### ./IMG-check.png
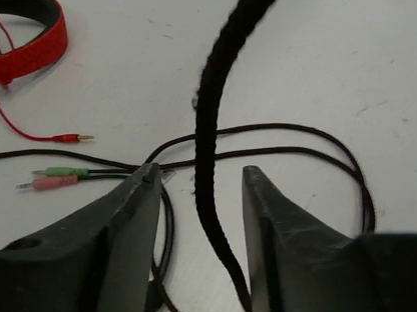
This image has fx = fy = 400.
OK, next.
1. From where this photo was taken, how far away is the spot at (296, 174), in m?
0.305
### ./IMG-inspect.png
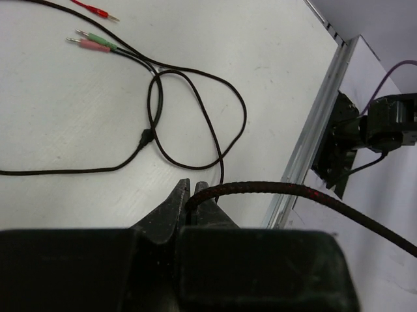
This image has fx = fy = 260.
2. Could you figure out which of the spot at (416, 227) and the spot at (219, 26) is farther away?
spot at (416, 227)
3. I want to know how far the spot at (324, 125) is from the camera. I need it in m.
0.509
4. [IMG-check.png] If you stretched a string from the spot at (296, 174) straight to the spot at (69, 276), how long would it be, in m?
0.259
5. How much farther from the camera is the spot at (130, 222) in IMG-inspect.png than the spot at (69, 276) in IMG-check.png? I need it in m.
0.246
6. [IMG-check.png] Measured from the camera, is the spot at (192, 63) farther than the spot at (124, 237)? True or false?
True
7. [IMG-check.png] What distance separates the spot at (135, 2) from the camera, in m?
0.502
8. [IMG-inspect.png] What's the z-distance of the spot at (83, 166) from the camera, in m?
0.291
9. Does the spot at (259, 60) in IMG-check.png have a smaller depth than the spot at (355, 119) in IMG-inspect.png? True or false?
True
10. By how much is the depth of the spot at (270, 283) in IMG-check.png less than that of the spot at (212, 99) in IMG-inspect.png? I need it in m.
0.318
